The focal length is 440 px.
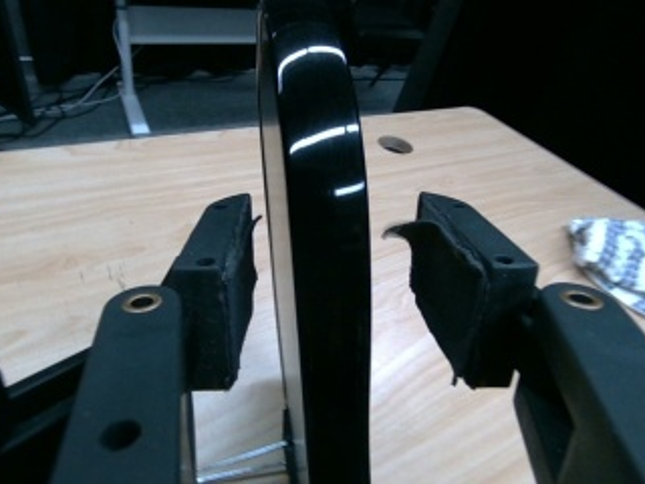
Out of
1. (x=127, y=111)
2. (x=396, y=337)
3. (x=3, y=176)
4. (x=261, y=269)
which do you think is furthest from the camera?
(x=127, y=111)

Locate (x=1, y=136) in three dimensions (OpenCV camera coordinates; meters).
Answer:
(-1.182, -0.389, 1.546)

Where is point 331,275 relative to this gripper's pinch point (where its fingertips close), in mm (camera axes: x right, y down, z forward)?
(1, 10, -35)

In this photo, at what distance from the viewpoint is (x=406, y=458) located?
277 millimetres

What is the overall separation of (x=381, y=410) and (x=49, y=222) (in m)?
0.318

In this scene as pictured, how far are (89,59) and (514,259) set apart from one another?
2.323 m

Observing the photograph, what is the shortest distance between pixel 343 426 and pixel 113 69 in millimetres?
2259

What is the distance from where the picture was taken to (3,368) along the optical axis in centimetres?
26.8

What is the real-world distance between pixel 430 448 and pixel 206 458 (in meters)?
0.142

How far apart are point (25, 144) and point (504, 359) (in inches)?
73.83

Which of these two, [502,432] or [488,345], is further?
[502,432]

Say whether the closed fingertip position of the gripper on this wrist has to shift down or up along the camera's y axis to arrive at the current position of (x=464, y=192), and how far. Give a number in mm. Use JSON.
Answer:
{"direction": "up", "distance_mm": 56}

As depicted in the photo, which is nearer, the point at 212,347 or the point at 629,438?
the point at 629,438

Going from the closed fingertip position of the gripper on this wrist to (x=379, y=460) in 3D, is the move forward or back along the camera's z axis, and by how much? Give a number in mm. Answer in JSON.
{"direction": "forward", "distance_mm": 166}

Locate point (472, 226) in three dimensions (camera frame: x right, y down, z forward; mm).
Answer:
(32, -3, 96)

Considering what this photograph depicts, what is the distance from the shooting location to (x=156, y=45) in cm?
205.2

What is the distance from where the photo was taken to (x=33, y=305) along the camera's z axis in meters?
0.306

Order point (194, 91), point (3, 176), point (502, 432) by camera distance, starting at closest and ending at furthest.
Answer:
point (502, 432)
point (3, 176)
point (194, 91)

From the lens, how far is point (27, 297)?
1.019 feet

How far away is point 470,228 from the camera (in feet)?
0.312

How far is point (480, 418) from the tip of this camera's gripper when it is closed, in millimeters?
263

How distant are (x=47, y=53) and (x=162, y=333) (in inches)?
88.60

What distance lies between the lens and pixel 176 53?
2.138 m

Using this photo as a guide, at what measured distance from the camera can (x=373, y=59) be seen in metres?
2.750

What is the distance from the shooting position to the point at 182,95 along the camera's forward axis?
208.8 cm

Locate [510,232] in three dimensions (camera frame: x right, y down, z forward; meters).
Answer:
(0.210, -0.010, 0.498)

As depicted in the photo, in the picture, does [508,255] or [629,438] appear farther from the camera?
[508,255]
